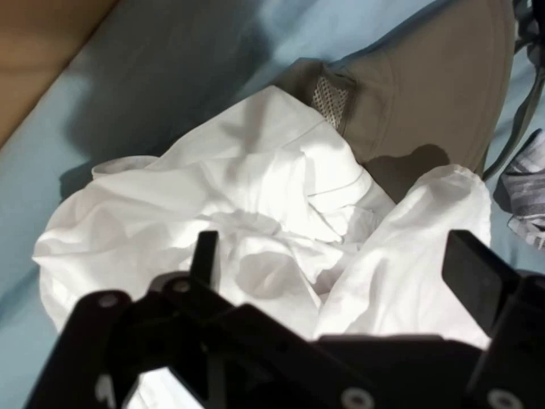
(1) distance camera the brown hat seen at 436,80
A) 303 mm
B) 187 mm
Solution: A) 303 mm
(2) If you stretched a string from the curved brim seen at 493,74 straight to the white cloth seen at 276,182, how long would it be?
A) 177 mm
B) 649 mm
C) 339 mm
D) 1241 mm
Solution: A) 177 mm
(3) From the thin strap seen at 520,122, how far is the brown hat seen at 436,80?
A) 139 mm
B) 24 mm
C) 44 mm
D) 78 mm
Solution: D) 78 mm
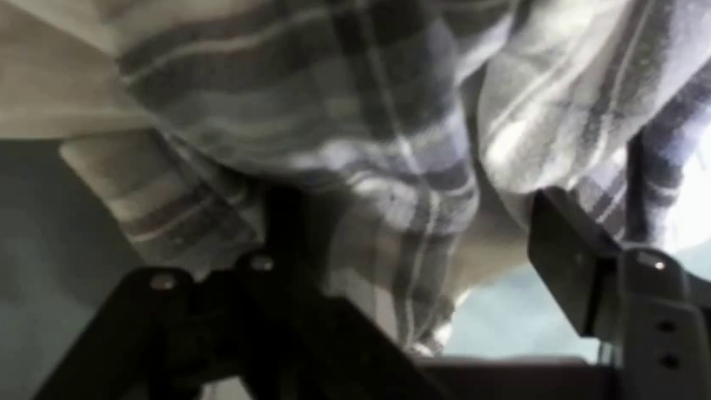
(4) distance camera the plaid shirt seen at 280,45
A) 100 mm
B) 208 mm
C) 49 mm
Solution: A) 100 mm
(5) If you stretched a string from the plaid shirt seen at 280,45 straight to point 484,146, how long would it be?
A) 57 mm
B) 92 mm
Solution: A) 57 mm
(6) From point 520,39, how far is point 65,88?
A) 183 mm
B) 396 mm
C) 857 mm
D) 85 mm
Solution: D) 85 mm
